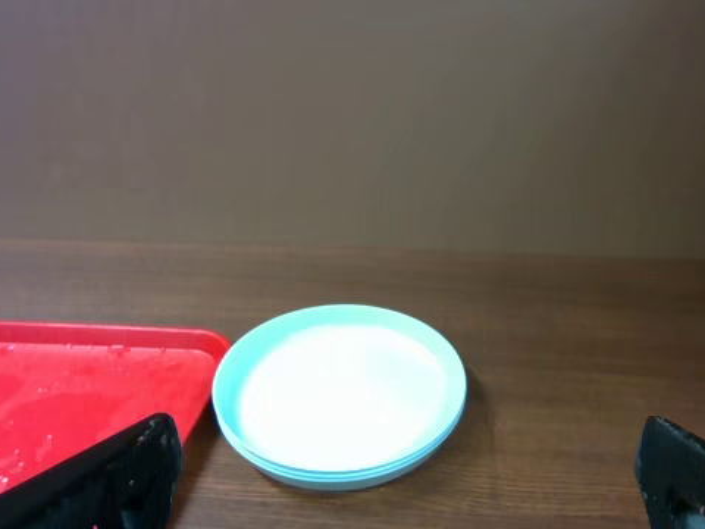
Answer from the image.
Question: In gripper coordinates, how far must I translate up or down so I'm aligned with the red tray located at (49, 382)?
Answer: down by 0.169 m

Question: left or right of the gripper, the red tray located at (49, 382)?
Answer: left

